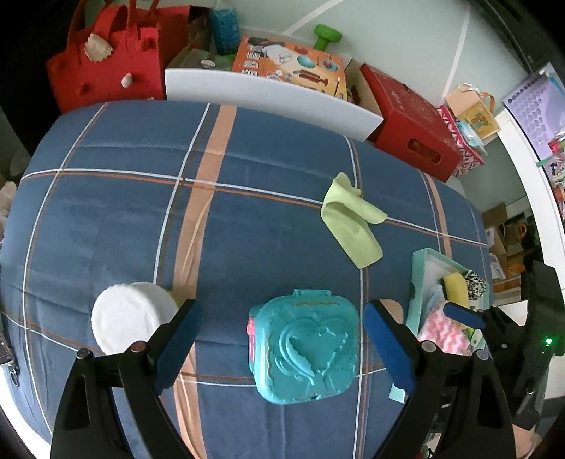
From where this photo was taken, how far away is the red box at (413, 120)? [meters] 0.380 m
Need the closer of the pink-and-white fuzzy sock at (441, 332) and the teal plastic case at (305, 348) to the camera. The teal plastic case
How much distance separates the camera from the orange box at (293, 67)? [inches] 12.8 in
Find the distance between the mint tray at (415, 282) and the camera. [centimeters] 26.9 cm
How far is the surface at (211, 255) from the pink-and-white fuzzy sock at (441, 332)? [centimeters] 30.0 cm
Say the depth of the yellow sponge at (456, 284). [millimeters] 265 mm
